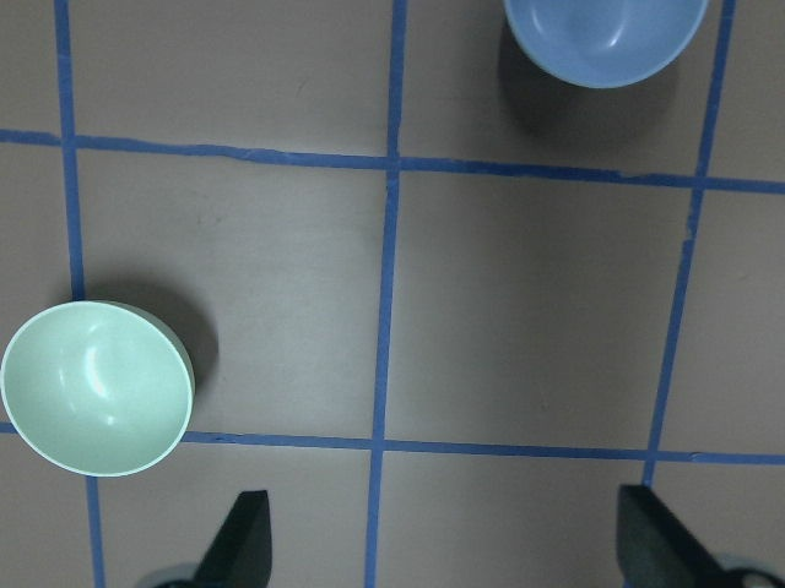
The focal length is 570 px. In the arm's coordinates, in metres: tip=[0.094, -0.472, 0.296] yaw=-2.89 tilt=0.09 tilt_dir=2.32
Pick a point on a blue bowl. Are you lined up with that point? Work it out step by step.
Blue bowl: pixel (593, 43)
Going straight down, the gripper lands at: (397, 296)
Gap right in the picture ≈ 0.145 m
Gap up in the picture ≈ 0.186 m
Picture right, in the arm's axes = (cos(yaw), sin(yaw)) = (cos(-2.89), sin(-2.89)) = (-0.969, -0.249)
Picture up, in the arm's axes = (-sin(yaw), cos(yaw)) = (0.249, -0.969)
Move = gap right · picture right + gap up · picture up = 0.145 · (-0.969, -0.249) + 0.186 · (0.249, -0.969) = (-0.094, -0.216) m
Goal = tip + move = (0.094, -0.472) + (-0.094, -0.216) = (0.000, -0.688) m
Length of the move = √((-0.094)² + (-0.216)²) = 0.236 m
Lined up (within 0.02 m)? 0.236 ≥ 0.02, so no
